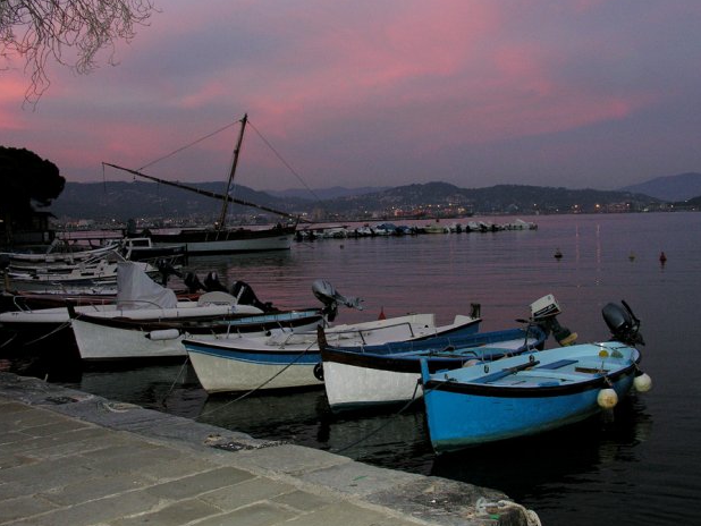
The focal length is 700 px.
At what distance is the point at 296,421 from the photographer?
42.2 ft

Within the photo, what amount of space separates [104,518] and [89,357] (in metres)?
14.0

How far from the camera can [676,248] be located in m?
66.4

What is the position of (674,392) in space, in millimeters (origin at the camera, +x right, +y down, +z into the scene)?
(6578, 2639, 14166)

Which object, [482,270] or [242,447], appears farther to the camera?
[482,270]

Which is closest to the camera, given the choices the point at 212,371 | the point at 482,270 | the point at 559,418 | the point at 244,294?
the point at 559,418

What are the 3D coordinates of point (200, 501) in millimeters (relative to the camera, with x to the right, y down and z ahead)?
(-1084, 1723, 5121)

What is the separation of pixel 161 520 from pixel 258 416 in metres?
8.43

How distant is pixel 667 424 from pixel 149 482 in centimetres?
959

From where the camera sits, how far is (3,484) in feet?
18.6

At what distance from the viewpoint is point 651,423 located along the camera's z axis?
1211 centimetres

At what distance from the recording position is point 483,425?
10220 mm

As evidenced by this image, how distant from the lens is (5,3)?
8513 mm

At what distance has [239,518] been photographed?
15.7ft

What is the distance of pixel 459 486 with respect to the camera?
17.8 feet

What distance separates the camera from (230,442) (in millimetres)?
6666

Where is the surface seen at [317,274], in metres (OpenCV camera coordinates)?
(-2.40, 0.85, 50.58)

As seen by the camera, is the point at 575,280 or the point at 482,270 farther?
the point at 482,270

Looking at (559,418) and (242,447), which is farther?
(559,418)

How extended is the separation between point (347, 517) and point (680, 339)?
18421 mm

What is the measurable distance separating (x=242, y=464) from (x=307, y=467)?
1.87ft

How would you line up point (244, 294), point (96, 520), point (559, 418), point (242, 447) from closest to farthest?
point (96, 520), point (242, 447), point (559, 418), point (244, 294)

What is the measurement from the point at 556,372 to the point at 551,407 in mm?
1317
